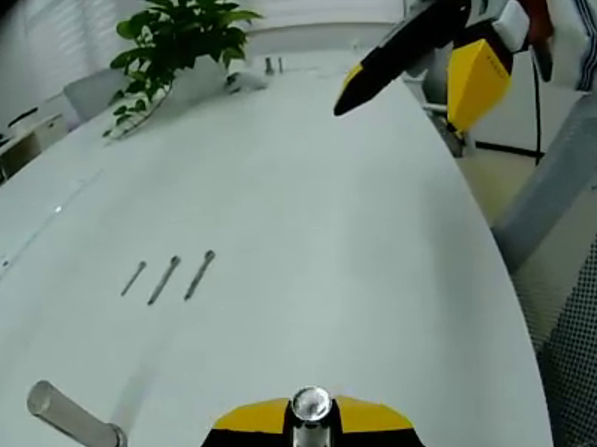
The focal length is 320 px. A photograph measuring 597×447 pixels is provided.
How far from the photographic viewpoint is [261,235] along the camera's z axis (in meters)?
0.277

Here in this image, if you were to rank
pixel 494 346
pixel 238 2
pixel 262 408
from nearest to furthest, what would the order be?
pixel 262 408
pixel 494 346
pixel 238 2

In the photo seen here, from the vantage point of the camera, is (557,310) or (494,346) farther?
(557,310)

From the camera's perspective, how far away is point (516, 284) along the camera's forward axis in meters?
0.237

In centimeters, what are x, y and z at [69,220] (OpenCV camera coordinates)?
(-32.1, -1.5, 36.2)

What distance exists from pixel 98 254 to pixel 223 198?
0.497ft

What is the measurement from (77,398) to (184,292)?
12.0 cm

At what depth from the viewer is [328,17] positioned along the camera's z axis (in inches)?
78.30

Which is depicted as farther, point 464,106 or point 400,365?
point 400,365

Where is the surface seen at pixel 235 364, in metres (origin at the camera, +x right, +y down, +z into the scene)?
(-0.039, 0.084, 0.176)

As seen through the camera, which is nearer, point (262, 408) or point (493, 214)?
point (262, 408)

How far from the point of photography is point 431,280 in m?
0.214

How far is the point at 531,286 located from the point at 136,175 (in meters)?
0.517

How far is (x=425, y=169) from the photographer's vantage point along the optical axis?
13.79 inches

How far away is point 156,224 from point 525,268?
0.367 m

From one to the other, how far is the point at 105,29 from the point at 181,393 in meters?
3.410

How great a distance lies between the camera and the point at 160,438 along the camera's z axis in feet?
0.447

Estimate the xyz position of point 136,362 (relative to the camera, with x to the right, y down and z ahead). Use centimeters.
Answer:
(-11.1, 9.1, 18.0)

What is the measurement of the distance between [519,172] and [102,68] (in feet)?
12.419

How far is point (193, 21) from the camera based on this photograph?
2.123 feet

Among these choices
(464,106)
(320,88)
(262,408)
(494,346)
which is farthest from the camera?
(320,88)

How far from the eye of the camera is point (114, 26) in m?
2.206

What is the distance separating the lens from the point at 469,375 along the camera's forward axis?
14.9 centimetres
